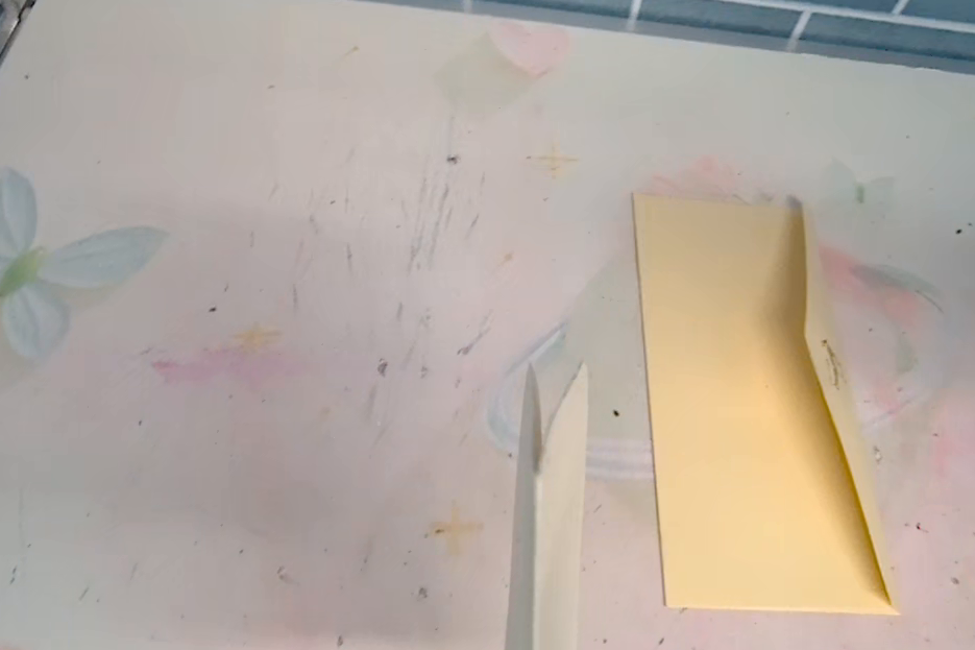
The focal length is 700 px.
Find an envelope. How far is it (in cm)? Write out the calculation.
Location: (763, 451)
Edge pixels: (746, 205), (781, 609)
Apparent size = sqrt((781 - 746)^2 + (609 - 205)^2) = 406 px
Real size ≈ 21.7 cm
Depth = focal length * real size / apparent size = 700 * 21.7 / 406 = 37.4 cm
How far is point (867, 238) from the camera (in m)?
0.426
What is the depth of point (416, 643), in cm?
29.7
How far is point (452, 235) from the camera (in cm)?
39.6
